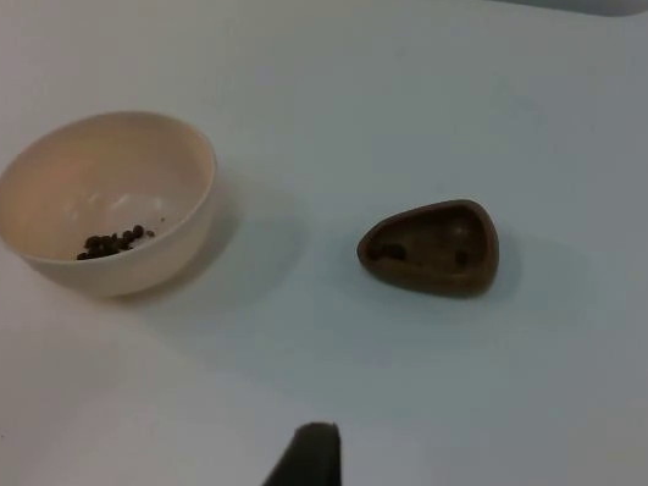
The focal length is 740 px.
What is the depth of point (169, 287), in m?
0.514
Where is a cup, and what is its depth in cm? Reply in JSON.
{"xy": [432, 248], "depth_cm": 51.6}
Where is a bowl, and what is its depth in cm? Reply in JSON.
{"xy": [105, 200], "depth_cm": 55.4}
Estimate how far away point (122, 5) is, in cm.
76.4
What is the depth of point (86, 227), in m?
0.544
